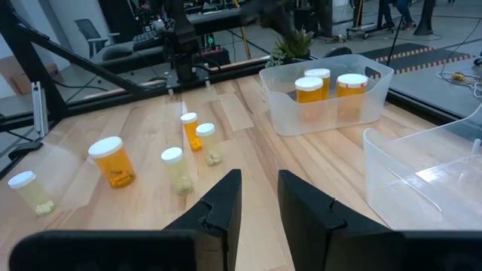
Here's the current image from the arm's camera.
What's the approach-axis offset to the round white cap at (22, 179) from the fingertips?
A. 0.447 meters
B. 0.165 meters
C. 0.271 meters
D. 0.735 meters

B

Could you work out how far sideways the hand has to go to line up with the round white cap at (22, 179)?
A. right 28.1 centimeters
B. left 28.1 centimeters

B

